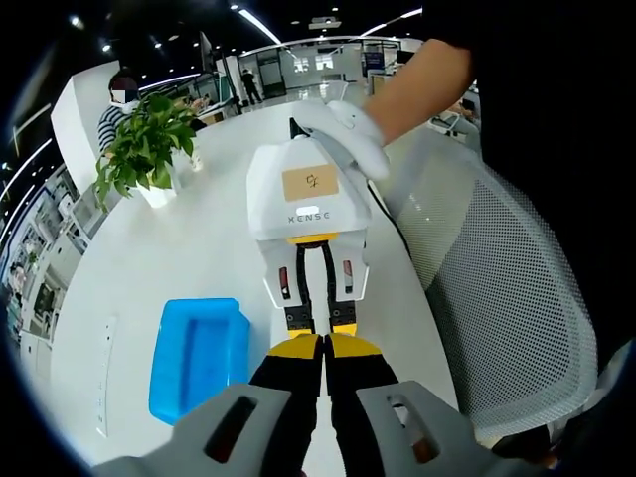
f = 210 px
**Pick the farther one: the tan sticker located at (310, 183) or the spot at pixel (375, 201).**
I think the spot at pixel (375, 201).

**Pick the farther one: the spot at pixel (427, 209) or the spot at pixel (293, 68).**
I think the spot at pixel (293, 68).

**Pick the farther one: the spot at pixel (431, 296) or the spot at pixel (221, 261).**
I think the spot at pixel (221, 261).

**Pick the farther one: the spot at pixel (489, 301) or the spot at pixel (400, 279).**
I think the spot at pixel (400, 279).

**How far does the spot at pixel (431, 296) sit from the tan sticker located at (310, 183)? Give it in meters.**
Just about 0.266 m.

